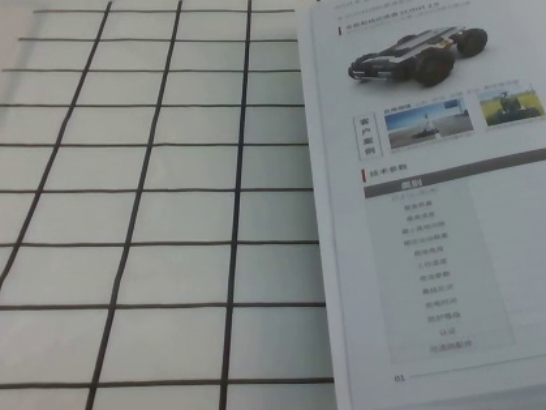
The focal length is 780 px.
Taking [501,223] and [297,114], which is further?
[297,114]

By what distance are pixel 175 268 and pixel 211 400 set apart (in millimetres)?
84

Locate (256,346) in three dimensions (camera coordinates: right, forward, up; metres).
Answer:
(-0.008, 0.349, -0.063)

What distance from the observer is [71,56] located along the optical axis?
566mm

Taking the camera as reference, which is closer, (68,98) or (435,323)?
(435,323)

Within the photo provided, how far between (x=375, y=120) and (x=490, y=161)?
0.239ft

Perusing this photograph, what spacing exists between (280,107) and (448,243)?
197mm

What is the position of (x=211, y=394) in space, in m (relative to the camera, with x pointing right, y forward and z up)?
(-0.026, 0.330, -0.079)

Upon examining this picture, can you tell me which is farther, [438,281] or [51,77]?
[51,77]

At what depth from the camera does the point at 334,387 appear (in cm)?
32.9

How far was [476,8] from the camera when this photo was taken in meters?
0.471

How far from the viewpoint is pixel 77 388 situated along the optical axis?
1.106 feet

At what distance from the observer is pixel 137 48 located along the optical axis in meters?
0.572

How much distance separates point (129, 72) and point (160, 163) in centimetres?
11.1

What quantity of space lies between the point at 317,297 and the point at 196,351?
0.206ft

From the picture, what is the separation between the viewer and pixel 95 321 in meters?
0.367

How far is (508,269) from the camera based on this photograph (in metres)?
0.319

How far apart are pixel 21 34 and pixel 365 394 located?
414 mm

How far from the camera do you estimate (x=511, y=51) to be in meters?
0.426

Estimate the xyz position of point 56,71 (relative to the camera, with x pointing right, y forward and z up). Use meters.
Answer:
(-0.147, 0.550, 0.091)

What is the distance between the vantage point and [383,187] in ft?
1.219
